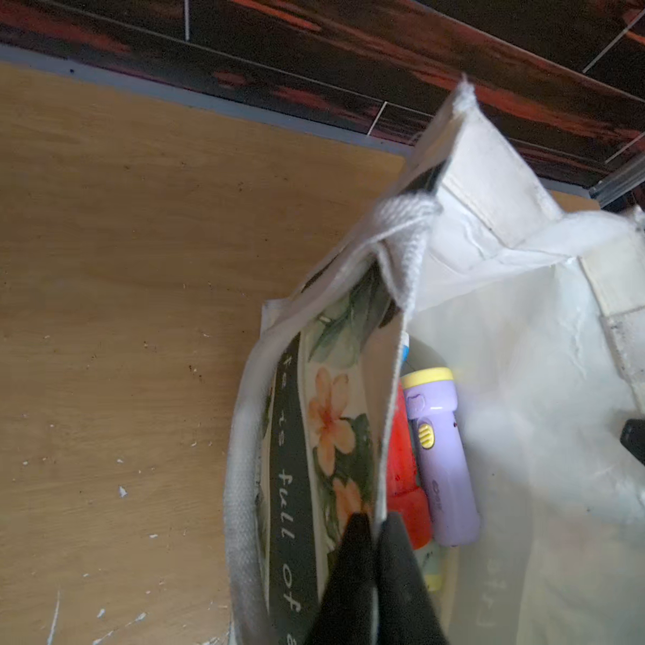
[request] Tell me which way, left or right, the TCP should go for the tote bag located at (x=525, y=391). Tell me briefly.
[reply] Going by the photo, right.
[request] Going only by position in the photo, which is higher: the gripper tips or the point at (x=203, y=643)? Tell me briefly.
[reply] In the photo, the gripper tips appear higher than the point at (x=203, y=643).
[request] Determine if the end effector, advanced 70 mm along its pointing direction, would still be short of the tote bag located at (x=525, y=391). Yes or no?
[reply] yes
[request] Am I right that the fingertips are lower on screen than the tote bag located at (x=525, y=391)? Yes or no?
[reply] Yes.
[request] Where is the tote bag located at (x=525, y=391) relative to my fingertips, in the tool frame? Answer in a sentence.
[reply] Move 106 mm right, 56 mm down and 132 mm forward.
